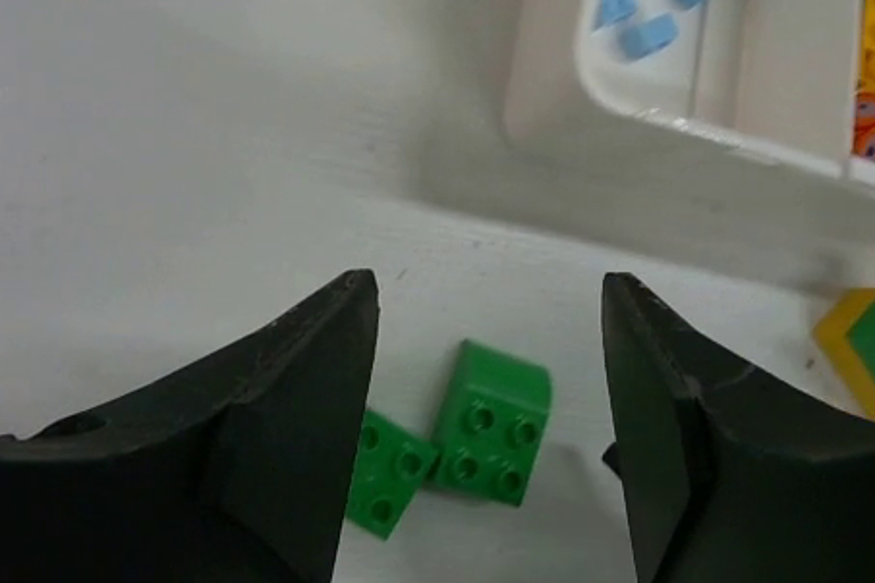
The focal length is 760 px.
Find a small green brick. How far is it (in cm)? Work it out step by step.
Position in the image: (385, 470)
Edge pixels: (353, 521), (405, 429)
Size in the image = √((405 − 353)² + (521 − 429)²) = 106 px
Real size ≈ 3.0 cm
Depth = focal length × real size ÷ size in the image = 760 × 3.0 ÷ 106 = 21.5 cm
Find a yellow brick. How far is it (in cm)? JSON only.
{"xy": [874, 394], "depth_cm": 31.4}
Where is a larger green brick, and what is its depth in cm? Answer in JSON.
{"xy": [491, 419], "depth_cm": 24.5}
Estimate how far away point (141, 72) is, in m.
0.236
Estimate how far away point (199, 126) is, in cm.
24.1
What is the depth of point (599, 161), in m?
0.265
